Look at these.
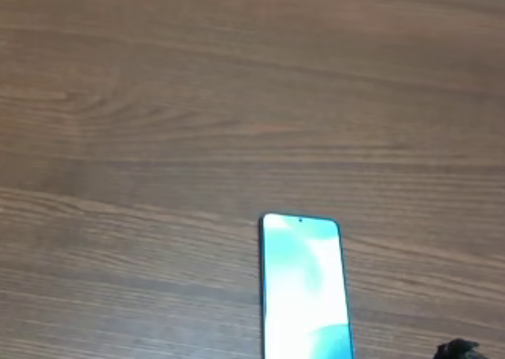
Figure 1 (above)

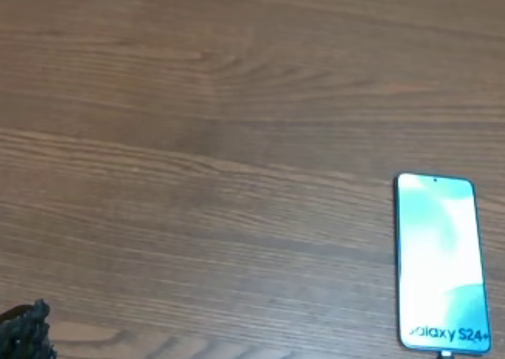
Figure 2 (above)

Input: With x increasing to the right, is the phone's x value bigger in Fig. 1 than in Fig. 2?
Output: no
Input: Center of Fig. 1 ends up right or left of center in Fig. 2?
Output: right
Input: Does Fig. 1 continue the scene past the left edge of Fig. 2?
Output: no
